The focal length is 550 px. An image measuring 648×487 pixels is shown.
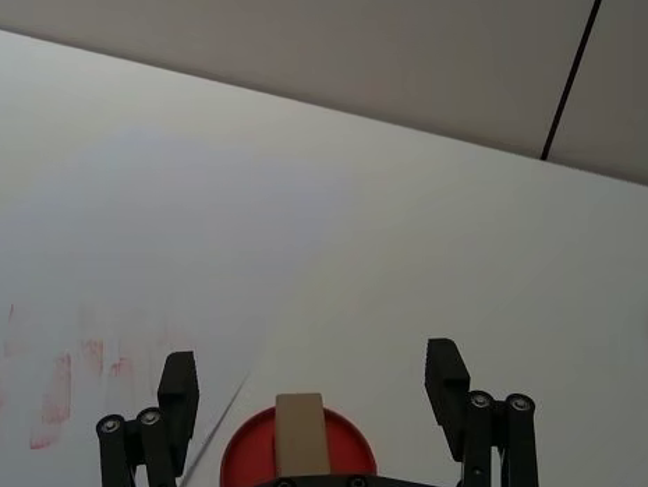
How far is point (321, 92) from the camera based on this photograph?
0.497 meters

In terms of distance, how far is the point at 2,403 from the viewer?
25.2cm

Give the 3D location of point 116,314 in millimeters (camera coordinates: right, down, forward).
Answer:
(-115, 39, 299)

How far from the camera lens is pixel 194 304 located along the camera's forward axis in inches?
12.28

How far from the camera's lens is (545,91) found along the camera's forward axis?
42.7 centimetres

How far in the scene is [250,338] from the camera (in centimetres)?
29.8

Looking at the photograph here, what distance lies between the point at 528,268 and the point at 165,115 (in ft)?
1.040

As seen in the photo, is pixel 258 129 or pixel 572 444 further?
pixel 258 129

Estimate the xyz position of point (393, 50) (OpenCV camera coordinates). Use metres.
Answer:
(0.057, -0.159, 0.450)

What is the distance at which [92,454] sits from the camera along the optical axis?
0.240 m

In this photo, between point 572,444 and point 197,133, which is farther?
point 197,133

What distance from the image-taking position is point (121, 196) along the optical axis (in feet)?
1.248

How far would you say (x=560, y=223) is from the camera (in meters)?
0.392

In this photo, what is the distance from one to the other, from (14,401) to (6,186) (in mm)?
186

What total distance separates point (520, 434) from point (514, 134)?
14.01 inches

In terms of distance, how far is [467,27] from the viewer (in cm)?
41.8

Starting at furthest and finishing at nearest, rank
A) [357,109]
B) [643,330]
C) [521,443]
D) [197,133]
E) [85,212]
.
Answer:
[357,109] > [197,133] > [85,212] > [643,330] > [521,443]

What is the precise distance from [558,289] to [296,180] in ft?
0.629

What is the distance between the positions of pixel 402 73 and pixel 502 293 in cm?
21.5

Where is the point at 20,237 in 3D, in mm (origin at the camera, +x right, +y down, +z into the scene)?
(-193, -3, 338)

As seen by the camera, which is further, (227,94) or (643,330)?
(227,94)

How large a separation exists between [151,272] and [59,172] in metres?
0.135

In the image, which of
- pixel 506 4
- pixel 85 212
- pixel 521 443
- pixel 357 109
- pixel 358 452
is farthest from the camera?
pixel 357 109
